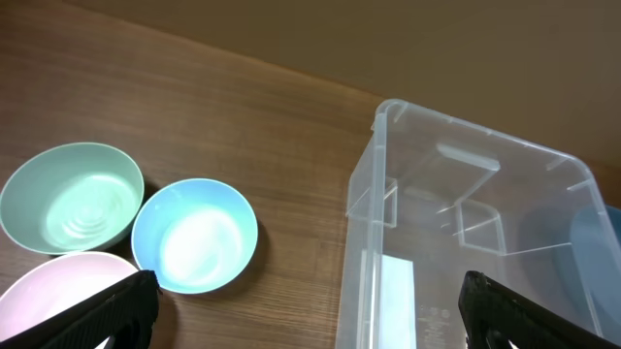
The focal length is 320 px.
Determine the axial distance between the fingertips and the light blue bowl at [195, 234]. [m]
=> Around 0.222 m to go.
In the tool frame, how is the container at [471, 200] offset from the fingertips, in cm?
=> Move the gripper 23.7 cm right, 16.5 cm down and 33.2 cm forward.
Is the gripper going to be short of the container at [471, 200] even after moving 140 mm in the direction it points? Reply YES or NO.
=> YES
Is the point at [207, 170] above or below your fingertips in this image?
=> The point at [207, 170] appears above the fingertips in the image.
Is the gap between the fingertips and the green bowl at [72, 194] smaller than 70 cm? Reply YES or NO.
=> YES
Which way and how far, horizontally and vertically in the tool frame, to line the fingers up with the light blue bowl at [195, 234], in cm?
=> You'd move 13.2 cm left and 14.5 cm down.
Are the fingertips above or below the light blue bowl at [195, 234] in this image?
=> In the image, the fingertips are below the light blue bowl at [195, 234].
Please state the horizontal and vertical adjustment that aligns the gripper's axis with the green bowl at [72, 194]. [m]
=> It's 0.266 m left and 0.099 m down.
